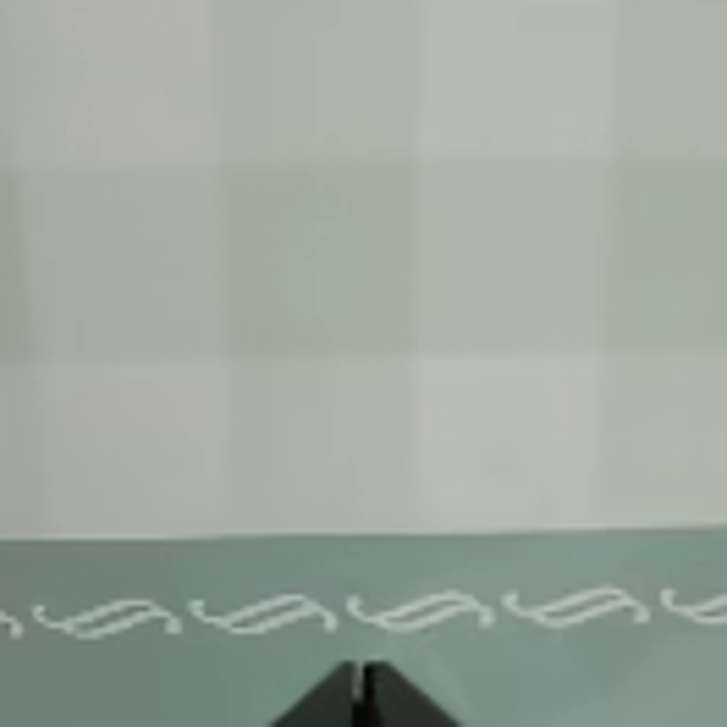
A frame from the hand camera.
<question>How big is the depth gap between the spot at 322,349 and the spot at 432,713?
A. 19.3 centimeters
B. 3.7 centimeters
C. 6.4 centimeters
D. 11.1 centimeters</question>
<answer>D</answer>
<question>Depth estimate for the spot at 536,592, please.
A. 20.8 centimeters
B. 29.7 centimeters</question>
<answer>B</answer>
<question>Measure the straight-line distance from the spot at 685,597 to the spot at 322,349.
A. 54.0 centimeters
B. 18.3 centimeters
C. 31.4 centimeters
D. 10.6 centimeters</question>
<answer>D</answer>
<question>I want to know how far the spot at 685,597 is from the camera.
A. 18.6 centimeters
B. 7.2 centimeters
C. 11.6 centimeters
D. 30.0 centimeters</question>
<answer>D</answer>
